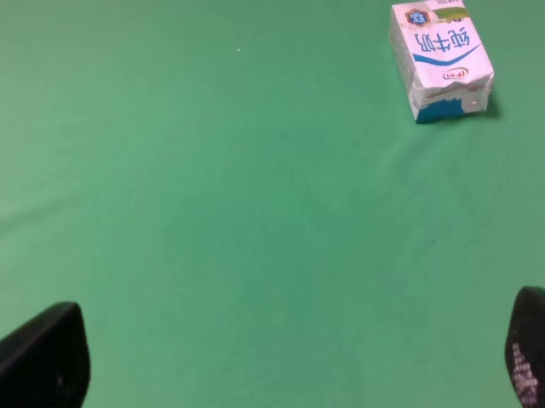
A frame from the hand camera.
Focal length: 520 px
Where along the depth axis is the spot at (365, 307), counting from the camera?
approx. 14.2 in

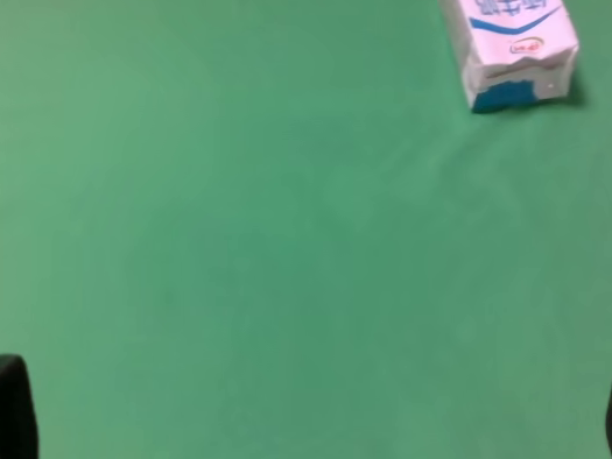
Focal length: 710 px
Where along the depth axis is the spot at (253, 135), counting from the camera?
approx. 17.3 in

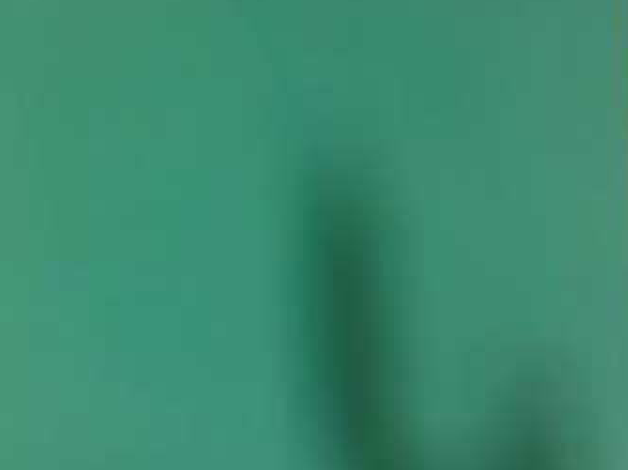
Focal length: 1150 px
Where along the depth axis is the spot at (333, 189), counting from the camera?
approx. 17.4 in

